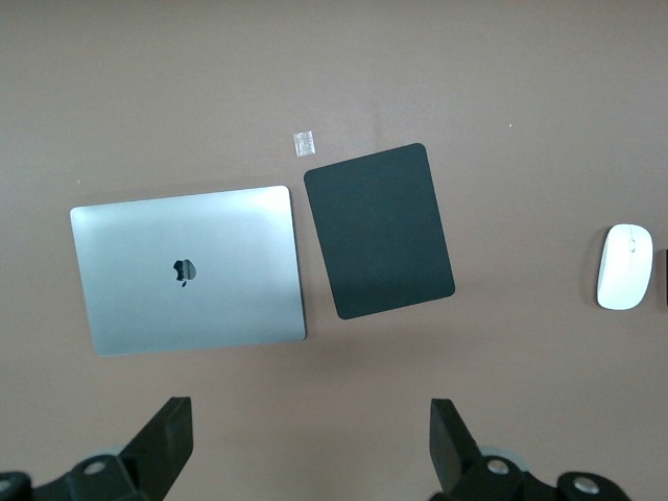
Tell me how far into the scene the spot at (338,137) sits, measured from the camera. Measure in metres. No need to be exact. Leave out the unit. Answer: 0.53
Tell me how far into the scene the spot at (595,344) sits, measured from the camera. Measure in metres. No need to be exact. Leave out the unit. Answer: 0.55
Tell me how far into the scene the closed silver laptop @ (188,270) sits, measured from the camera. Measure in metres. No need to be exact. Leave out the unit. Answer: 0.55
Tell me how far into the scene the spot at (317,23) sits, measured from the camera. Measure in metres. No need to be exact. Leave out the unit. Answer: 0.51
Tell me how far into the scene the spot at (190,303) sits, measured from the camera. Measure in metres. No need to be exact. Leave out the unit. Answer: 0.55
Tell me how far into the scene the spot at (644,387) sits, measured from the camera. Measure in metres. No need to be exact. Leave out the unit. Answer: 0.55
